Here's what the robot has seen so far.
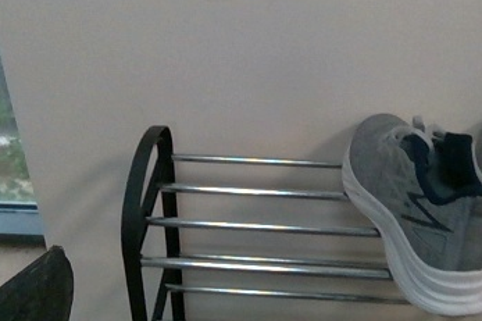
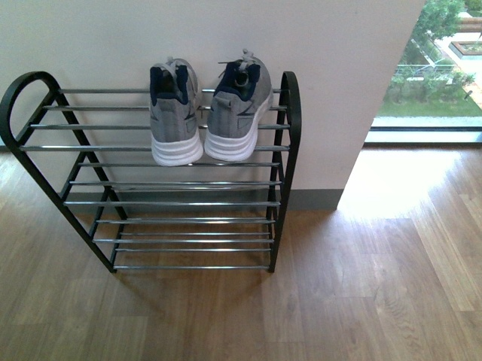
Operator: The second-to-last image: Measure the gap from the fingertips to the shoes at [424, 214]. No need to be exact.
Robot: Approximately 374 millimeters.
